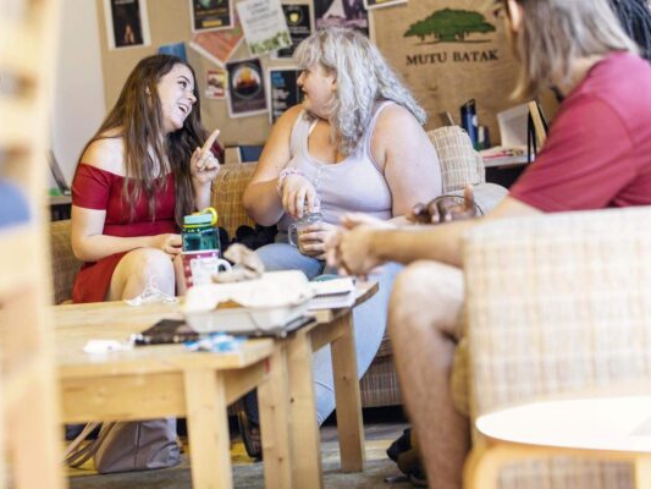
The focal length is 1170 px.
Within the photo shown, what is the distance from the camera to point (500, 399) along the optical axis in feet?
5.54

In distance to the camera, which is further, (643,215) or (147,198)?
(147,198)

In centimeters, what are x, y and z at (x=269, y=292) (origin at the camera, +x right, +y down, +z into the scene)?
(-10, 8, 203)

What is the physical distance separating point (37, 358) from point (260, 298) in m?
0.70

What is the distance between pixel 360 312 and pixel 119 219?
0.88 meters

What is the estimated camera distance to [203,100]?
4.88 meters

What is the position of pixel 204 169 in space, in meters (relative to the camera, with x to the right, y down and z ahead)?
(-0.37, -0.23, 3.54)

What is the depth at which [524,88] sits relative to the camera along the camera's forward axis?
2.04 m

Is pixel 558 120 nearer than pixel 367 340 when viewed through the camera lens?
Yes

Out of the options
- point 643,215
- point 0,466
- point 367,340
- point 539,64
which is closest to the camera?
point 0,466

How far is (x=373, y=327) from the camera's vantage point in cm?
311

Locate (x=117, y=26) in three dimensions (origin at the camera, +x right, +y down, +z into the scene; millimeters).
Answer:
(-867, -910, 4889)

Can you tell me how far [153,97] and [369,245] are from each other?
1742mm

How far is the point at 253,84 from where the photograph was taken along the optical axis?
191 inches

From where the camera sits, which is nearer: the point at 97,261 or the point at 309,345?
the point at 309,345

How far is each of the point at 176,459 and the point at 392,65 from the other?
6.84ft

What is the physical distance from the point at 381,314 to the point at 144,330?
3.48ft

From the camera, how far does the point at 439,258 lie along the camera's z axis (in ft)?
6.41

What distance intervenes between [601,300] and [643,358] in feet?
0.35

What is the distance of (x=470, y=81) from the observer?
467cm

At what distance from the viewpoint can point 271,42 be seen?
4814 millimetres

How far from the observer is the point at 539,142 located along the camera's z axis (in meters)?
4.06

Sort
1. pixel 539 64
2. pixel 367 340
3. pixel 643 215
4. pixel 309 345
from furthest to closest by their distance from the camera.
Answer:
pixel 367 340 → pixel 309 345 → pixel 539 64 → pixel 643 215
